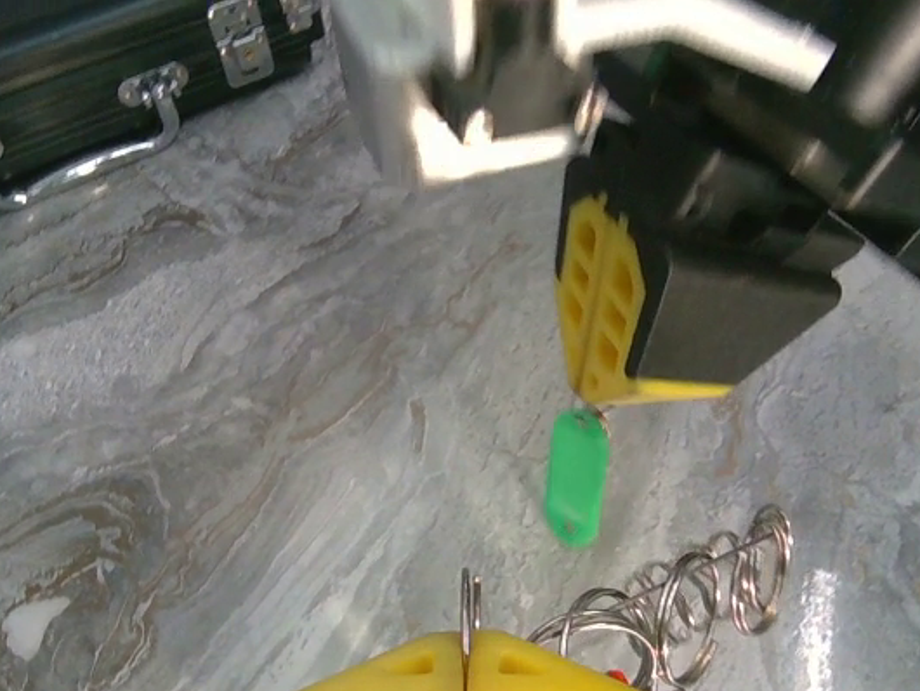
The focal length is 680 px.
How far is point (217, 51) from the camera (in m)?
0.348
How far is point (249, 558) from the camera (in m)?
0.236
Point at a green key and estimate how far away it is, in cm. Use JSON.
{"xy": [578, 440], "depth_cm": 22.0}
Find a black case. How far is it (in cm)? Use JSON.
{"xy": [19, 72], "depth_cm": 30.5}
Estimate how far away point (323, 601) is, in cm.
22.7
